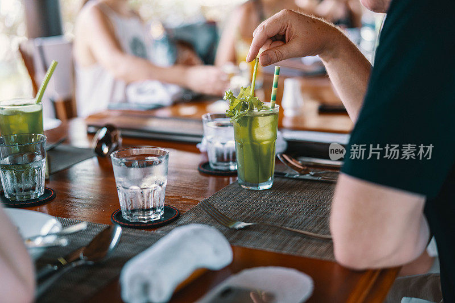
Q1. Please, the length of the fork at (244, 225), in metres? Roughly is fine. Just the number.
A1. 0.17

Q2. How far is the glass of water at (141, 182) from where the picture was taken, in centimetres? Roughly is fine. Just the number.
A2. 92

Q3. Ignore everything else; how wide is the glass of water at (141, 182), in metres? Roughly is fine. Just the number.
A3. 0.07

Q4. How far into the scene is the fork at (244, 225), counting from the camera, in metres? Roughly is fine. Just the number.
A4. 0.90

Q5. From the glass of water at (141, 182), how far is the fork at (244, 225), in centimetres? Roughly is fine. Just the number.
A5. 14

